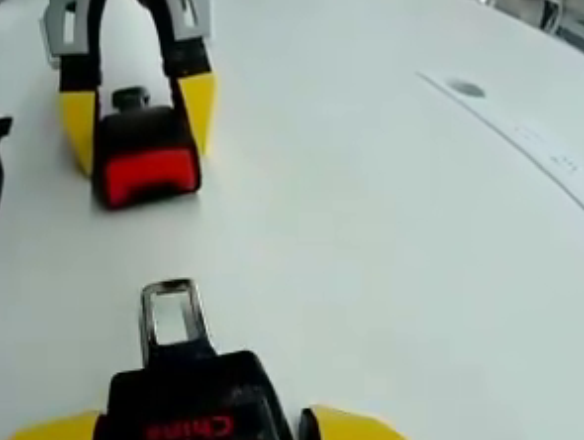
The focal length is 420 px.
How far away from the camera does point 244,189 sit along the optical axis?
22.4 cm

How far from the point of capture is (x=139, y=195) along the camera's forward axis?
0.194 meters

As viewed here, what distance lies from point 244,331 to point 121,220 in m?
0.088

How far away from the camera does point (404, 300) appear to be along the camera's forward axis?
0.177 meters

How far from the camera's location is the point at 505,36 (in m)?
0.668

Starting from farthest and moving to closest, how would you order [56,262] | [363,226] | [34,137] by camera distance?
[34,137] → [363,226] → [56,262]

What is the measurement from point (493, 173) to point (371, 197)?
0.112 metres

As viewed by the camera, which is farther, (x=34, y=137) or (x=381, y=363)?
(x=34, y=137)

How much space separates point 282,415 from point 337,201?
136mm

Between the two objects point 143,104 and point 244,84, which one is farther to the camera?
point 244,84

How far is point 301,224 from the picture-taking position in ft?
0.678

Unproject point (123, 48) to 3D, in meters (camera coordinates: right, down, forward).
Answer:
(-0.179, -0.196, 0.414)

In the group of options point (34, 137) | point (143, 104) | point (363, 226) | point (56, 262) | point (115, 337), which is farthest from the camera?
point (143, 104)

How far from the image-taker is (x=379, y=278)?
0.185 metres

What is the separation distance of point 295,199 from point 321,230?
0.027 m

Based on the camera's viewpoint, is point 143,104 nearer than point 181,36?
No

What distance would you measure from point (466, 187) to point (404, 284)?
10.5 cm

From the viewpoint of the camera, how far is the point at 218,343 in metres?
0.149

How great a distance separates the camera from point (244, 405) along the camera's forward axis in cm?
10.3

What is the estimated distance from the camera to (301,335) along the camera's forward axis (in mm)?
156

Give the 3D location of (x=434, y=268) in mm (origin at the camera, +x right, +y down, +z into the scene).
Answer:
(70, 22, 194)

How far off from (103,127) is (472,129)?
28.3cm

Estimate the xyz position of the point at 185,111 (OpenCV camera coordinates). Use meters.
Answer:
(-0.058, -0.061, 0.224)
